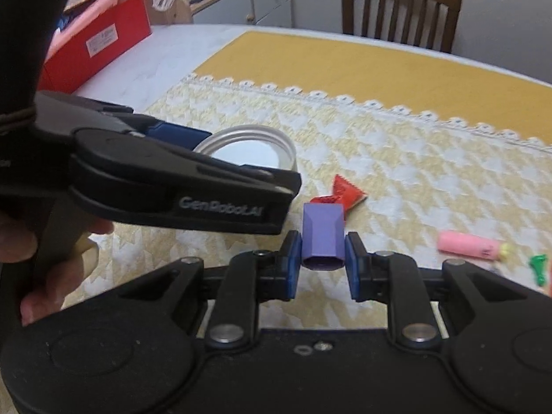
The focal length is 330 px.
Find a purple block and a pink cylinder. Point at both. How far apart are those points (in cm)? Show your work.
Purple block: pixel (322, 231), depth ≈ 13.1 cm
Pink cylinder: pixel (464, 243), depth ≈ 23.7 cm
Difference in the image plane ≈ 11.7 cm
Depth difference = 23.7 − 13.1 = 10.6 cm
Total distance = √(difference in the image plane² + depth difference²) = √(11.7² + 10.6²) = 15.8 cm
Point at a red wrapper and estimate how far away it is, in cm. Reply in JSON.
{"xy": [343, 195], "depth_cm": 26.8}
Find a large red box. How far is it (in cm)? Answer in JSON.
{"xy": [100, 41], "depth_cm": 50.1}
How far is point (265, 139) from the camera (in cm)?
21.0
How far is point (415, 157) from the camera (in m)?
0.328
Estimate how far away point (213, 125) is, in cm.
37.2
